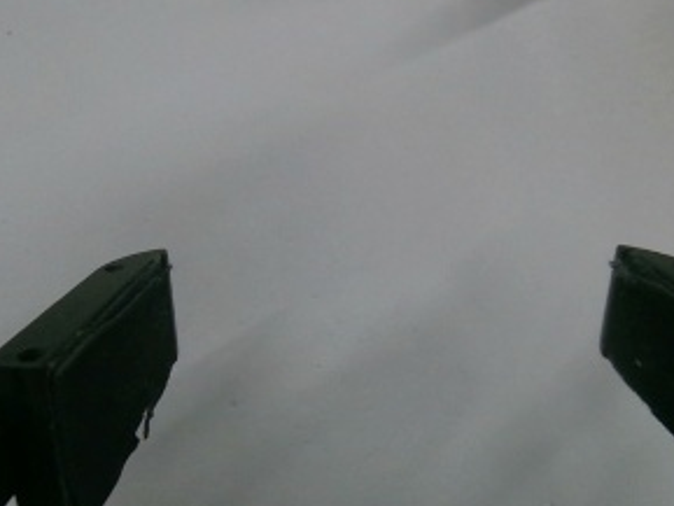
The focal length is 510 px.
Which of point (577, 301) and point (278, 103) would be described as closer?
point (577, 301)

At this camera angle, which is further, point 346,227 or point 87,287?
point 346,227

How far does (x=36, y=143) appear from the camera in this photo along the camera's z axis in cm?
15.6

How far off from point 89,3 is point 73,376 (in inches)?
7.23

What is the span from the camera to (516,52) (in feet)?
0.62

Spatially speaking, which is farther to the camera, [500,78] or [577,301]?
[500,78]

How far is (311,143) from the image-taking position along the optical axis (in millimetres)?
160

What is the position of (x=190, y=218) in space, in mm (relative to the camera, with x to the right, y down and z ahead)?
(-42, -10, 144)

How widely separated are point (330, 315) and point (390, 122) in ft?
0.24

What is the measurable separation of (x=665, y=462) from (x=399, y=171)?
100 millimetres

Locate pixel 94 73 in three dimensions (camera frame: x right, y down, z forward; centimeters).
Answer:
(-8.4, -6.2, 17.3)

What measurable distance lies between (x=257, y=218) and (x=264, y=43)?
0.08 metres

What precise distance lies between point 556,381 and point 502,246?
0.128ft

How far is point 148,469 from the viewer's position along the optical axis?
110 millimetres

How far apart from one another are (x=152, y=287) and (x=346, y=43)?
0.450 feet

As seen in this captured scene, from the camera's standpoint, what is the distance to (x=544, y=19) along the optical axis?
200mm

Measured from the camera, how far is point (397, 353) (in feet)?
0.41

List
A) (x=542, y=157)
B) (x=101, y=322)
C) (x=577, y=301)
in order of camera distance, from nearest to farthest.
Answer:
(x=101, y=322)
(x=577, y=301)
(x=542, y=157)

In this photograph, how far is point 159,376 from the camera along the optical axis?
0.283ft

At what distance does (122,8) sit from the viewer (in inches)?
7.58

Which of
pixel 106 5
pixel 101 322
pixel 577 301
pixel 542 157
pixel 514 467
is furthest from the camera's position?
pixel 106 5

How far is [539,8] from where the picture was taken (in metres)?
0.20

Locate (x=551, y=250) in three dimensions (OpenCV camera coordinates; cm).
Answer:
(6.0, -0.1, 14.2)
